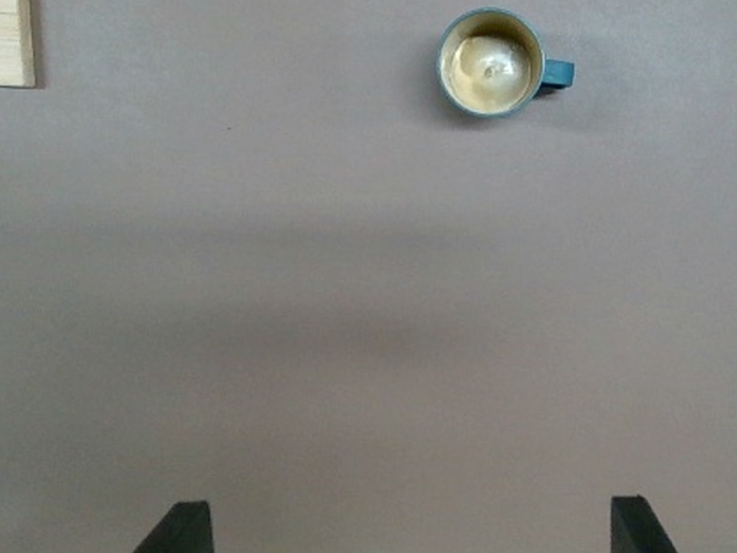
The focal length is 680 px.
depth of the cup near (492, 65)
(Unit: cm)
About 59.4 centimeters
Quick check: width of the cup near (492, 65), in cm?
About 9.0 centimeters
